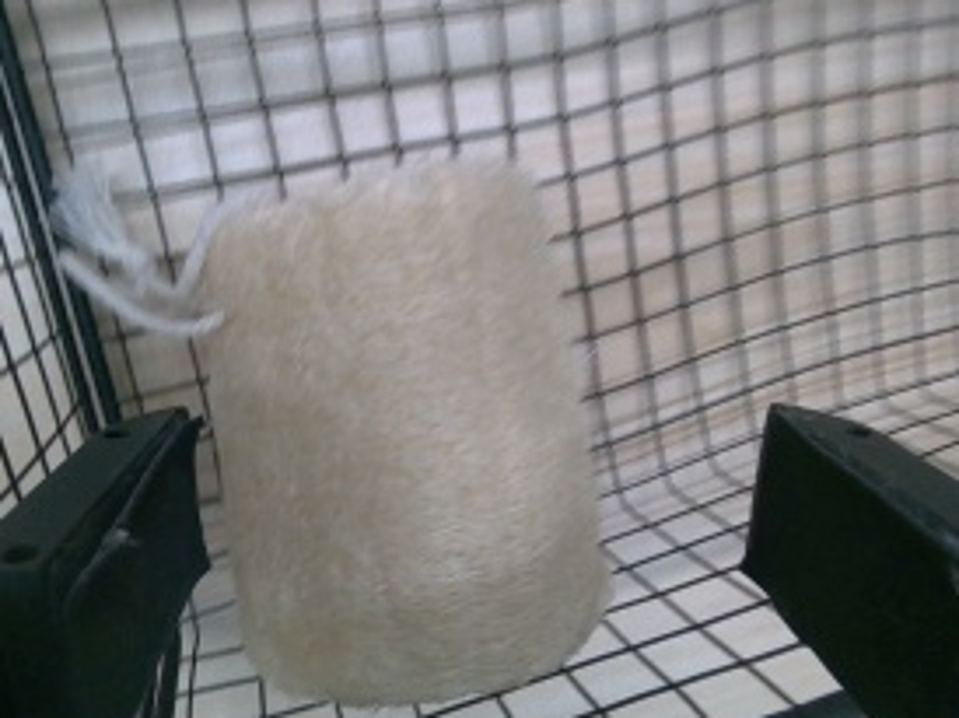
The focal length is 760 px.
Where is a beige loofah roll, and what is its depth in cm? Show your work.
Pixel: (411, 513)
Edge pixels: (354, 180), (443, 698)
Size in the image = √((443 - 354)² + (698 - 180)²) = 526 px
Physical size ≈ 7.6 cm
Depth = focal length × physical size / size in the image = 760 × 7.6 / 526 = 11.0 cm
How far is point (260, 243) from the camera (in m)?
0.111
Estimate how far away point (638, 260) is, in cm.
18.0
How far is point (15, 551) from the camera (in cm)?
6.4
